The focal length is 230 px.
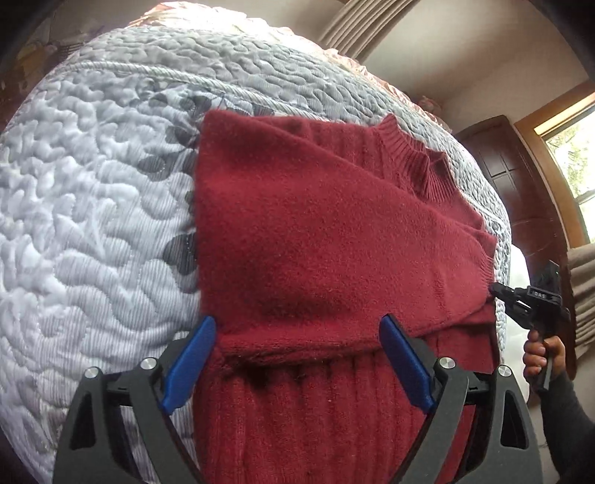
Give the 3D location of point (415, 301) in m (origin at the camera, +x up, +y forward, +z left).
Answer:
(-0.043, 0.178, -0.104)

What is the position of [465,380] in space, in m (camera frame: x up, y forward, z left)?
(-0.046, 0.055, -0.061)

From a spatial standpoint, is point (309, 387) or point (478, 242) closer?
point (309, 387)

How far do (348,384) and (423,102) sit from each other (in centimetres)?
195.0

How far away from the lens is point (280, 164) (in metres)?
0.161

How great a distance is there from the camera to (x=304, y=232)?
152 millimetres

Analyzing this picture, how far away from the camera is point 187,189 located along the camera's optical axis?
132 millimetres

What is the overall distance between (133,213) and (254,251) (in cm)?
7.7

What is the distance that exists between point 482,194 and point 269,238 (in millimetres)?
466

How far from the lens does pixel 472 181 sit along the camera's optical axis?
1.087 ft

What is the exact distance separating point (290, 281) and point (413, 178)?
0.691ft

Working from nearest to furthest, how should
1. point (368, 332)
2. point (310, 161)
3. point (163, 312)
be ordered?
1. point (163, 312)
2. point (368, 332)
3. point (310, 161)

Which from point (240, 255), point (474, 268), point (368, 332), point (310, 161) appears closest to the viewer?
point (240, 255)

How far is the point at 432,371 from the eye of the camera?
0.222 ft

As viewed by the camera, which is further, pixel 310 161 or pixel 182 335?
pixel 310 161

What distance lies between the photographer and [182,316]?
106 millimetres

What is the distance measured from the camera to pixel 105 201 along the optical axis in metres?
0.095

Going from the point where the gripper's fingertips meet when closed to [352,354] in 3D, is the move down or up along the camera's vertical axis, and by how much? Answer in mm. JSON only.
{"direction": "down", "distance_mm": 36}

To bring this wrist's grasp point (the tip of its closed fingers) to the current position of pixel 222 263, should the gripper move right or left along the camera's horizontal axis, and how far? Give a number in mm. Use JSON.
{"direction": "left", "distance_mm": 41}

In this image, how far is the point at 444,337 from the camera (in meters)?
0.203

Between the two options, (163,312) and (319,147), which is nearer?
(163,312)

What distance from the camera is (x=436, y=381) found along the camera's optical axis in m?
0.062

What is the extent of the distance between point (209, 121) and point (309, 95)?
0.406ft

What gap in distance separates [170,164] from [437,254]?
26.2 centimetres

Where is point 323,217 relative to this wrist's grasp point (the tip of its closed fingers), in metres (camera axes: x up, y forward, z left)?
(0.060, 0.033, -0.020)

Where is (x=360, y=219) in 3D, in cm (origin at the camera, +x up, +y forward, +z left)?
(2.7, 17.9, -5.2)

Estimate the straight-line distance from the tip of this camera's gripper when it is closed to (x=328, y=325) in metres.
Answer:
0.024
